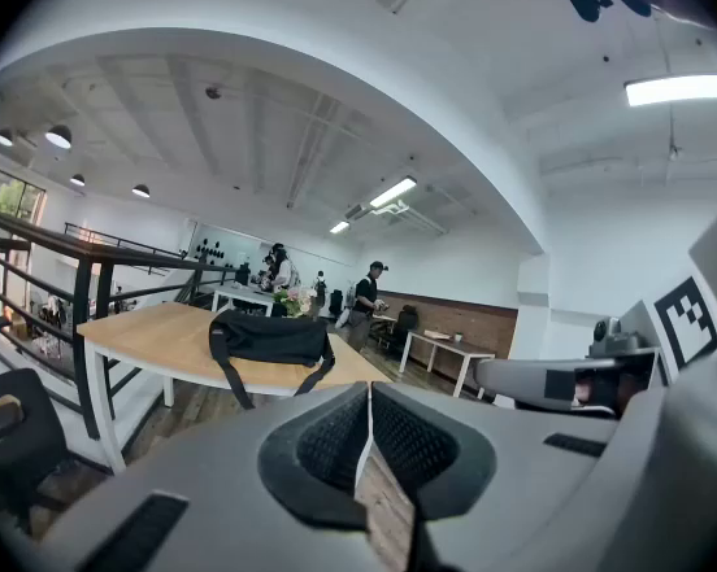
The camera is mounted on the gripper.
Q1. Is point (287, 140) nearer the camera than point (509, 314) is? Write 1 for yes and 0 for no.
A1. 0

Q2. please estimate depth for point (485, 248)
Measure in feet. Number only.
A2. 9.5

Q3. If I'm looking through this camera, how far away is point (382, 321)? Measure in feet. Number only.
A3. 14.9

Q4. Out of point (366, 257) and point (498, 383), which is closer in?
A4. point (498, 383)

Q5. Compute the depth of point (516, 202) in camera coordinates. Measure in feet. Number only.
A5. 4.6

